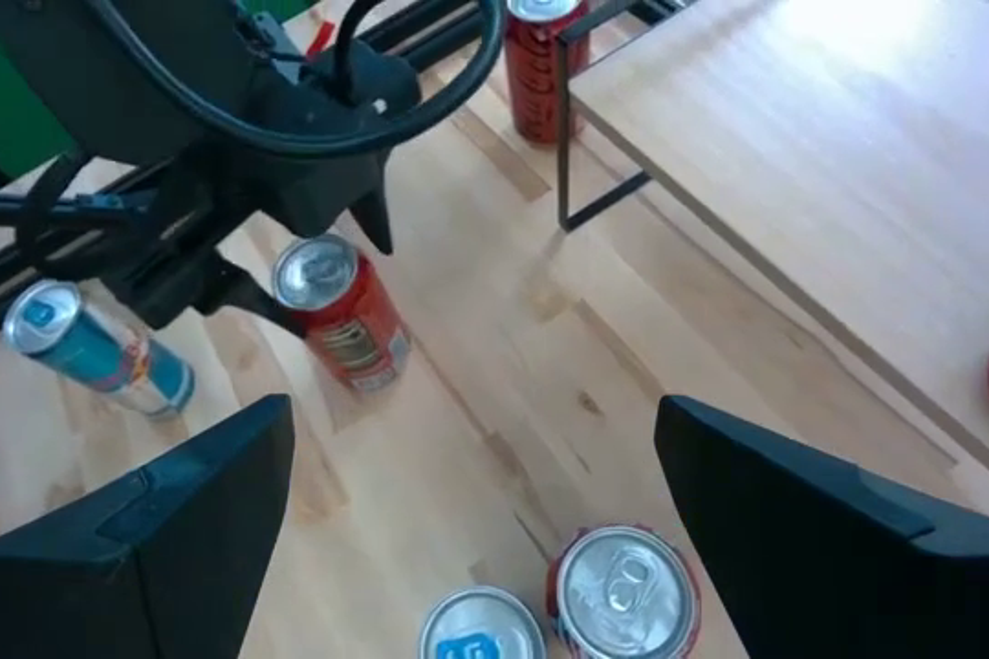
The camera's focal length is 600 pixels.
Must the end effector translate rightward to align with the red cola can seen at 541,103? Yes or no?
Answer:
yes
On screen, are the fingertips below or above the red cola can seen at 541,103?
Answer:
below
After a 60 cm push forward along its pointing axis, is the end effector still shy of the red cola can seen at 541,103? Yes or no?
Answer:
no
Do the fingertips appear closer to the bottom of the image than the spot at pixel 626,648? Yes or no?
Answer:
no
